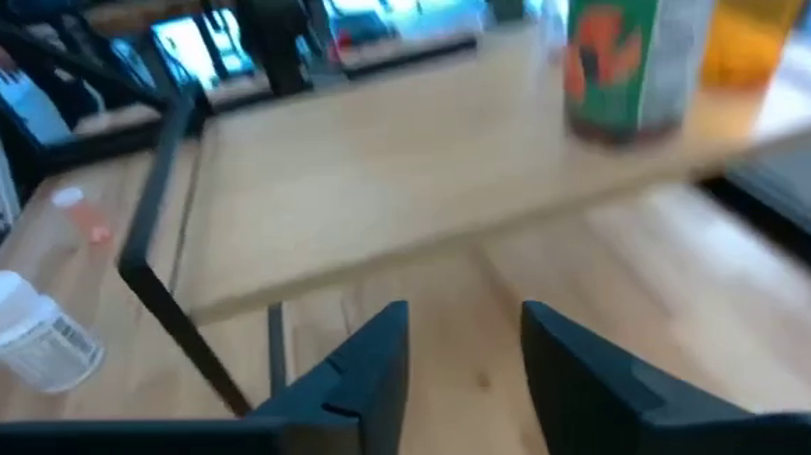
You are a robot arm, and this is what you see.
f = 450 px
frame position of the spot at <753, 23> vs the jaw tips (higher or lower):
higher
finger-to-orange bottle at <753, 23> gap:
247mm
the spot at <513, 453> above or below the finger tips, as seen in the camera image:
below
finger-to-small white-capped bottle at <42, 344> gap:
365mm
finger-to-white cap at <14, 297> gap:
358mm
